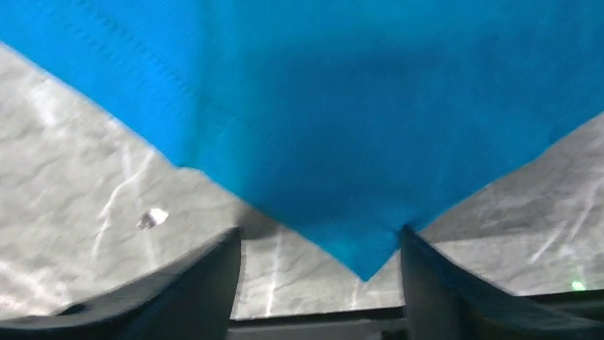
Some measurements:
Question: Which way is the blue cloth located at (358,87) from the fingertips, left or right, and how far?
Answer: 0.5 inches to the right

Question: How far forward, along the gripper's axis, is the blue cloth located at (358,87) from the tips of the jaws?
Answer: 0.4 inches

